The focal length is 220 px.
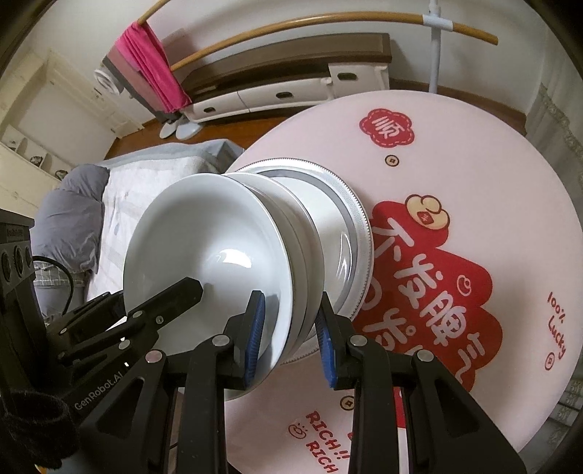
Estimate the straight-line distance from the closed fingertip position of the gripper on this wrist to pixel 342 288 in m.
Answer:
0.049

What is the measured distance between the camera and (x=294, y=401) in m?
0.166

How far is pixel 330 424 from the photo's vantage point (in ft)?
0.482

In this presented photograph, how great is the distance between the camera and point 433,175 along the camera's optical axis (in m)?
0.181

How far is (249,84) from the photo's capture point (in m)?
1.008

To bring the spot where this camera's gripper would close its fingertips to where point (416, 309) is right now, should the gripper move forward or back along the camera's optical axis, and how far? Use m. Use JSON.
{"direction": "forward", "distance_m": 0.027}

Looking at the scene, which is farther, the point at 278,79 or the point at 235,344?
the point at 278,79

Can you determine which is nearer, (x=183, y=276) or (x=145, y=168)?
(x=183, y=276)

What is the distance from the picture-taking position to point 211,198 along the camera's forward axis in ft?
0.370

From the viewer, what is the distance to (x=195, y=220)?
0.126 meters

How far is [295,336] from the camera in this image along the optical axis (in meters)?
0.086

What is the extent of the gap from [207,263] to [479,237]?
227 mm

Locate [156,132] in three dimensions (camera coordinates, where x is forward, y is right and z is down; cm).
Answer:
(178.9, -130.5, -107.3)

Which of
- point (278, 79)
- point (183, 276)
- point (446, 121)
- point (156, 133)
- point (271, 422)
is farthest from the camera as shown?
point (156, 133)

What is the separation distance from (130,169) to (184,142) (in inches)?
31.78

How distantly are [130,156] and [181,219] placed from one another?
109.7 centimetres

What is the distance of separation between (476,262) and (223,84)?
55.65 inches

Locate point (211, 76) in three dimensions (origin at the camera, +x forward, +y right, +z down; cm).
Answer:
(102.2, -44.7, -97.6)

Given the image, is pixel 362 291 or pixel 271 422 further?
pixel 271 422

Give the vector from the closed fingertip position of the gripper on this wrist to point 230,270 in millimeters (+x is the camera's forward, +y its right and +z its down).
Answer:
(5, -35, -18)

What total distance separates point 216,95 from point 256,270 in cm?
135.9

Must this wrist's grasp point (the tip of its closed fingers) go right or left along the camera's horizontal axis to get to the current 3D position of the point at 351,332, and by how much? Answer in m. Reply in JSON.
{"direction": "right", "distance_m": 0.023}

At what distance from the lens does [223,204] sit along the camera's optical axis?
0.114 metres

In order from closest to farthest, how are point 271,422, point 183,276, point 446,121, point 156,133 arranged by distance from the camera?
1. point 183,276
2. point 271,422
3. point 446,121
4. point 156,133

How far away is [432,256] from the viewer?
16.3 centimetres

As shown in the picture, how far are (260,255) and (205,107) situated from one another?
146.1 cm

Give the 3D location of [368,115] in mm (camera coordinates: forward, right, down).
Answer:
(229, 100, -151)
